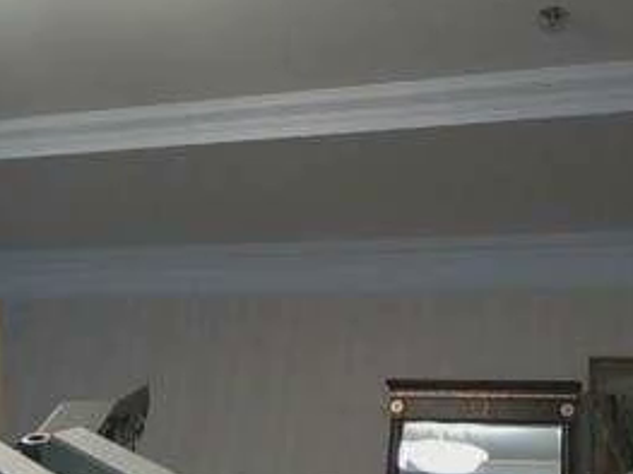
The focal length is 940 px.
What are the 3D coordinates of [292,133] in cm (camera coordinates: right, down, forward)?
(-8.2, -35.6, 321.6)

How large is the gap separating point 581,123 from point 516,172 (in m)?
0.389

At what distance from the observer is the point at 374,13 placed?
2.750m

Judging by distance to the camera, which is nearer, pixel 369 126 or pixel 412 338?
pixel 369 126

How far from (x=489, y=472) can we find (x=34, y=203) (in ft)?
7.048

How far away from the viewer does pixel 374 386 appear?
3836mm

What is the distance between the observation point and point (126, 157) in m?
3.501

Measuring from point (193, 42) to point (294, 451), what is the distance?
174.1cm

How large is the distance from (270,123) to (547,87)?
0.941m

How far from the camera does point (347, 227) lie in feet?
12.829

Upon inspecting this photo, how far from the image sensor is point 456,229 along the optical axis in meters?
3.823

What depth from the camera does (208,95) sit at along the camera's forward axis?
10.775 feet

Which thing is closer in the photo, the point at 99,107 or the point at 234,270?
the point at 99,107

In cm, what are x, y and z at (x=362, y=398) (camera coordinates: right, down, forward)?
(18.4, 64.6, 382.9)

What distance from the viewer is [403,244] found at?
157.23 inches

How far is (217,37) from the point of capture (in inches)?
115.73

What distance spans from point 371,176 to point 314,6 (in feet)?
2.867

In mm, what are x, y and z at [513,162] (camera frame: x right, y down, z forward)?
(683, -261, 3249)

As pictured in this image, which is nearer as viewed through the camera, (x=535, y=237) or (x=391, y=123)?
(x=391, y=123)

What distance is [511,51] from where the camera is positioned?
285.2 cm

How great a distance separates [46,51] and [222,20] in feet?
2.188
